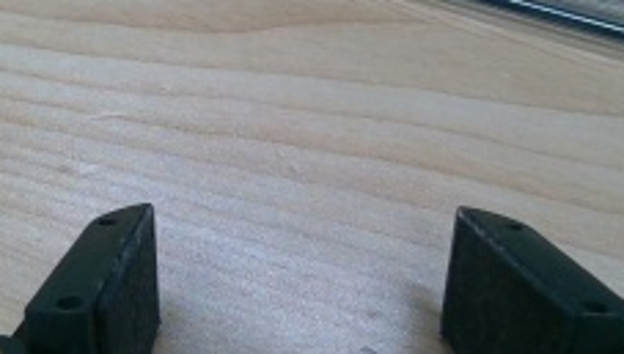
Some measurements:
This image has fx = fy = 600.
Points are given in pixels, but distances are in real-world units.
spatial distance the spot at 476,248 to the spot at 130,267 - 4.7 centimetres
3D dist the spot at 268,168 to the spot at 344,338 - 3.9 centimetres
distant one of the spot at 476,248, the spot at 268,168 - the spot at 268,168
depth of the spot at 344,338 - 10.5 centimetres
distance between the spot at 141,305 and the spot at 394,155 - 6.7 centimetres
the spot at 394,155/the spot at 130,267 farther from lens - the spot at 394,155
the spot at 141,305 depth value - 8.0 centimetres
